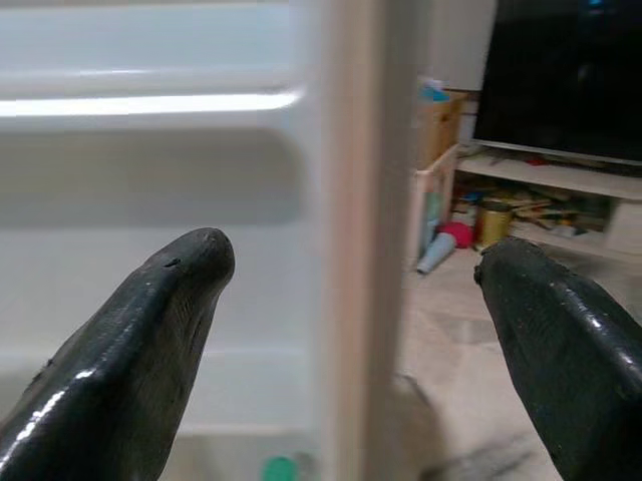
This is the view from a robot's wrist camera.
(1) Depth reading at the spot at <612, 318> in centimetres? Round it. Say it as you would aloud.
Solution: seven centimetres
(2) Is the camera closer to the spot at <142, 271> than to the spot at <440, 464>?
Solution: yep
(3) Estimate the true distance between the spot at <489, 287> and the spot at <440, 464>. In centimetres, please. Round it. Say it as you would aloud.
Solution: ninety-five centimetres
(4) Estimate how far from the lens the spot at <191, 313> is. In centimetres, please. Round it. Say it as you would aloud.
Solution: eight centimetres
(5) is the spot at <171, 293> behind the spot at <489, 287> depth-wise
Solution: nope
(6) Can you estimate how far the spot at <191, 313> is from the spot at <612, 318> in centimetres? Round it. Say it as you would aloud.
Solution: seven centimetres
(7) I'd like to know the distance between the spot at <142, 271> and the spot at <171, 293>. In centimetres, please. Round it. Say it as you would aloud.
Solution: one centimetre
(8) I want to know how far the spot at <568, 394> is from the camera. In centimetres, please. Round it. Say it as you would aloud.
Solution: seven centimetres
